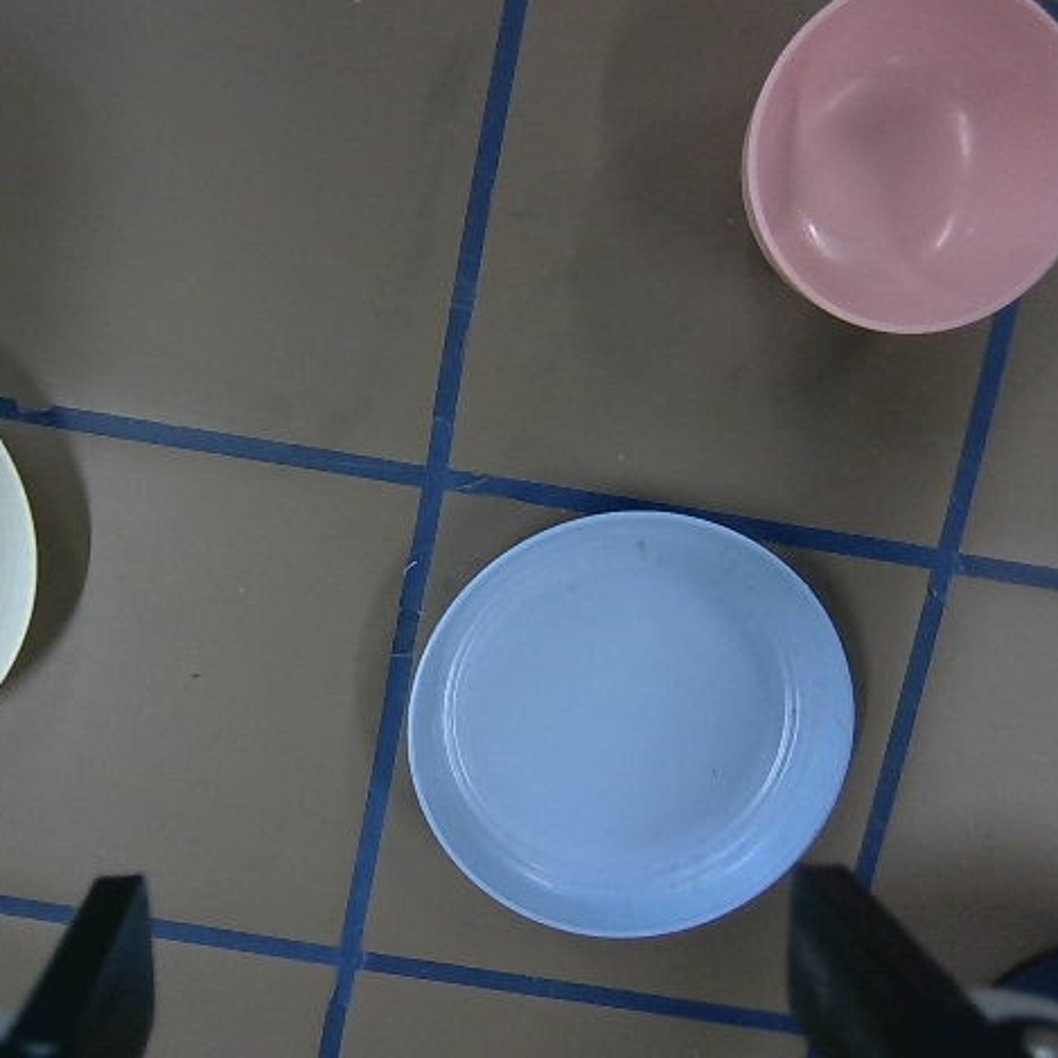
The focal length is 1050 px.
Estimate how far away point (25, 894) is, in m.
0.512
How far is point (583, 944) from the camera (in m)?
0.517
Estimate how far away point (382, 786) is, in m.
0.504
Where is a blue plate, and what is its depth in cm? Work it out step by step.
Pixel: (630, 723)
Endpoints: (407, 726), (853, 726)
Apparent span = 853 - 407 = 446 px
Physical span ≈ 20.2 cm
Distance = focal length · physical span / apparent span = 1050 · 20.2 / 446 = 47.6 cm
